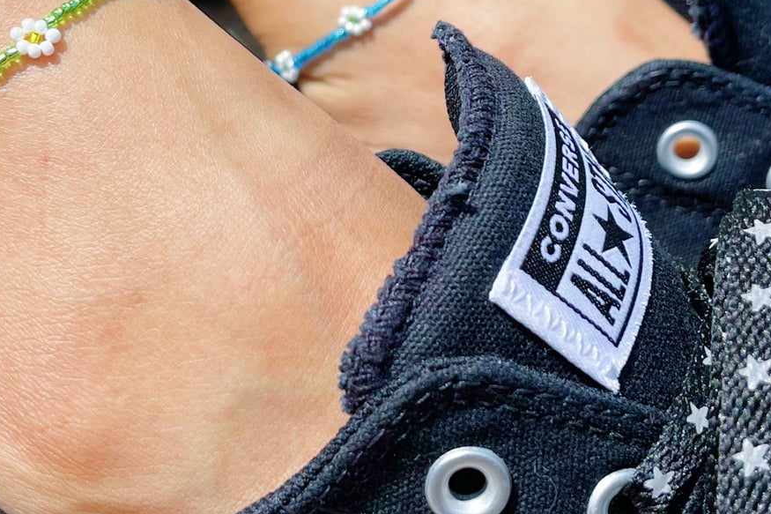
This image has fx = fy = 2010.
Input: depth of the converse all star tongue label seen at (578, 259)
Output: about 12.2 inches
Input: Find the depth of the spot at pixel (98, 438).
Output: about 11.8 inches
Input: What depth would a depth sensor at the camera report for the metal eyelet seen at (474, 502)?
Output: about 11.8 inches
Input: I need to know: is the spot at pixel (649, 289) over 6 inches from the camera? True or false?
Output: true
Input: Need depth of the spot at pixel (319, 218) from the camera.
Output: about 12.3 inches
